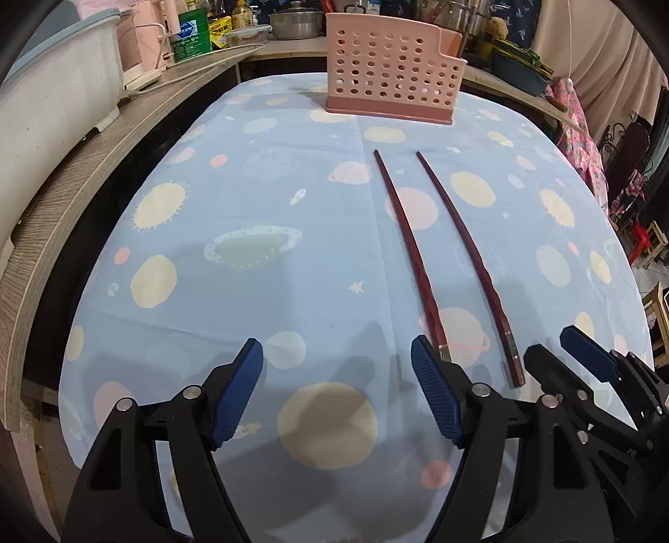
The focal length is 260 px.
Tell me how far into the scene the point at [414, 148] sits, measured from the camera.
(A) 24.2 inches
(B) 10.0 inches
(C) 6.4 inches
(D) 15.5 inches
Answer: (B)
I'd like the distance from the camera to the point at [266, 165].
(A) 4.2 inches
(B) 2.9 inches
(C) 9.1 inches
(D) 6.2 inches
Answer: (C)
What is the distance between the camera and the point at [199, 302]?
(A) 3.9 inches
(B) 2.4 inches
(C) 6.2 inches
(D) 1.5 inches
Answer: (C)
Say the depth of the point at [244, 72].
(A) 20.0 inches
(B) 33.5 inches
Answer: (A)
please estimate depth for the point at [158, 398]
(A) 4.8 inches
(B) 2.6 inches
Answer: (A)
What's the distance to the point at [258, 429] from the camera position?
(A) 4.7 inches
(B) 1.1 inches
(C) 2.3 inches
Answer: (A)
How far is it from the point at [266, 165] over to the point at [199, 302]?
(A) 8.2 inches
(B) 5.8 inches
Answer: (B)
